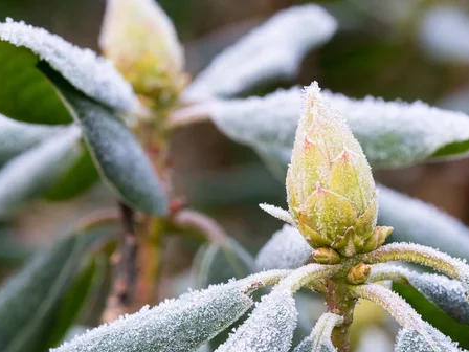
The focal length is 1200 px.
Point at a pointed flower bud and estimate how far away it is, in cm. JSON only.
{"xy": [330, 182], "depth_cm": 24.2}
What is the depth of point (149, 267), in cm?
34.6
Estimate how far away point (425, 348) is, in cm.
23.6
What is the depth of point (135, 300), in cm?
33.8
